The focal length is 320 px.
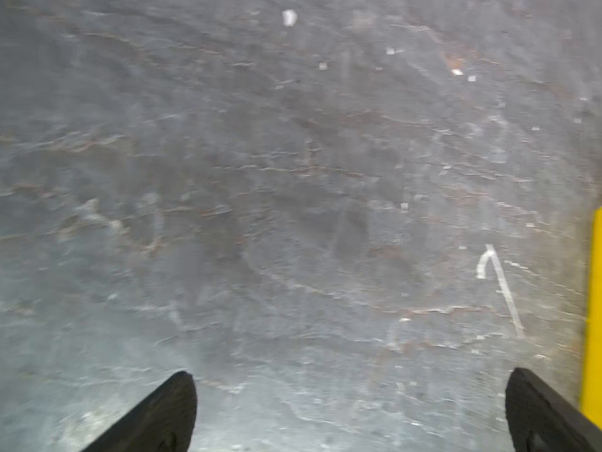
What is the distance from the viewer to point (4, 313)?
0.16 m

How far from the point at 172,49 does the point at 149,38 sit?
12 millimetres

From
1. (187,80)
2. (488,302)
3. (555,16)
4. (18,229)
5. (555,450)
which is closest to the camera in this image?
(555,450)

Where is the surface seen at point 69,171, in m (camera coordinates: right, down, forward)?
(-0.107, -0.025, 0.171)

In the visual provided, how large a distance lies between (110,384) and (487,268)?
0.762 feet

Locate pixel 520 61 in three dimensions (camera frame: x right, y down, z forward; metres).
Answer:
(0.191, -0.134, 0.245)

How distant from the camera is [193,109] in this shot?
0.18 m

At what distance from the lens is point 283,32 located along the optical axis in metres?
0.20

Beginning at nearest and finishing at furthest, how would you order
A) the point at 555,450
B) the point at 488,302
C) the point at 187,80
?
the point at 555,450, the point at 187,80, the point at 488,302

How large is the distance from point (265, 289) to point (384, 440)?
0.362 feet

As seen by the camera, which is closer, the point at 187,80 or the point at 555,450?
the point at 555,450

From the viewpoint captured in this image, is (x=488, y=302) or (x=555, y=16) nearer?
(x=488, y=302)

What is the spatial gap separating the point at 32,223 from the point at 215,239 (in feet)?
0.25

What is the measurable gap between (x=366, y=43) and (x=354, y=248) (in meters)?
0.13

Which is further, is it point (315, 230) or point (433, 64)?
point (433, 64)

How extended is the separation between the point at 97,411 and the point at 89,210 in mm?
86

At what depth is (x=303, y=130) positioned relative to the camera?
0.20m

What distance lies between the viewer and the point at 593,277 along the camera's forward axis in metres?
0.23

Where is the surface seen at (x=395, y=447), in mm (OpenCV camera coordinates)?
(58, 124, 189)

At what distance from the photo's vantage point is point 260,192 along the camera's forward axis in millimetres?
188

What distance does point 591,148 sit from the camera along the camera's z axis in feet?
0.84

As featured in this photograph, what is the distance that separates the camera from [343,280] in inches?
7.61

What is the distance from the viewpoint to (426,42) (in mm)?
224
